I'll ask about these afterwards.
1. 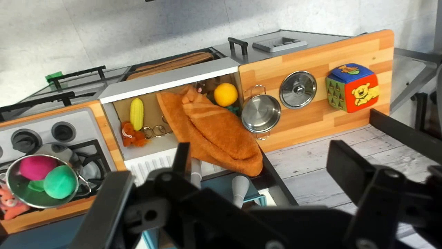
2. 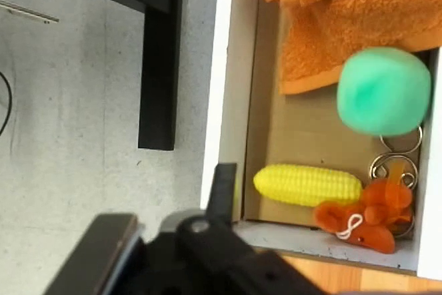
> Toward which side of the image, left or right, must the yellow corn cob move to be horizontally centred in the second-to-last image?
right
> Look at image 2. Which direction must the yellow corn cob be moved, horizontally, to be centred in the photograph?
left
